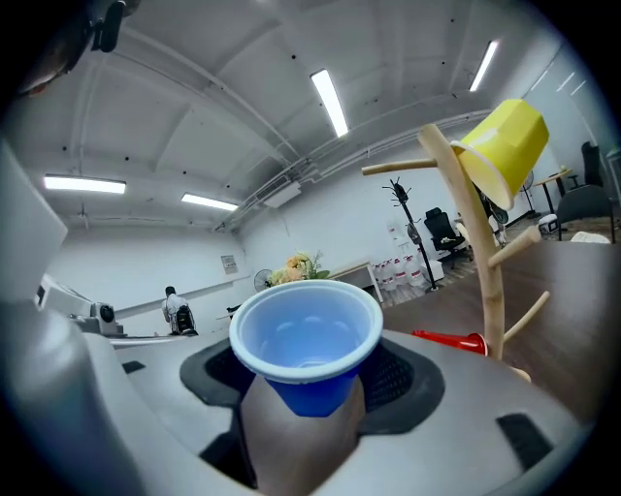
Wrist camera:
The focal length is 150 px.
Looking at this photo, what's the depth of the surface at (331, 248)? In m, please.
Roughly 3.379 m.
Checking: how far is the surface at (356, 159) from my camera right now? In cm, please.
I'd estimate 263.6 cm.
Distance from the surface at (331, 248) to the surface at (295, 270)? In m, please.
Around 3.069 m.
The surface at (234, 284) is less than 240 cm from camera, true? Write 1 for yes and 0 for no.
0
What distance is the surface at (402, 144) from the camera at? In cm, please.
256.0 cm.
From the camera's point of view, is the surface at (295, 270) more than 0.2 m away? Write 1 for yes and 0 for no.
1
